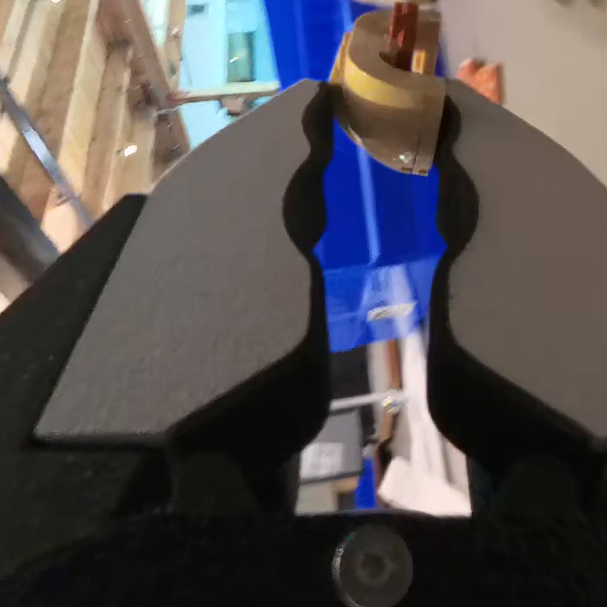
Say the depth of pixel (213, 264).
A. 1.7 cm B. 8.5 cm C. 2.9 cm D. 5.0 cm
B.
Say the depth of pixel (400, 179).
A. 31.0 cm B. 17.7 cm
A.
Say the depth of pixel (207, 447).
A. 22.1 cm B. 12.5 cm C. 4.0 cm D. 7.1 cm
D.
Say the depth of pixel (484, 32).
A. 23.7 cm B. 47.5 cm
A.
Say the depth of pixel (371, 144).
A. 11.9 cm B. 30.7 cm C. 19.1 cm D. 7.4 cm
A.
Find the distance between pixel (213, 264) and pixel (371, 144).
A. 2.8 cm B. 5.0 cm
B.
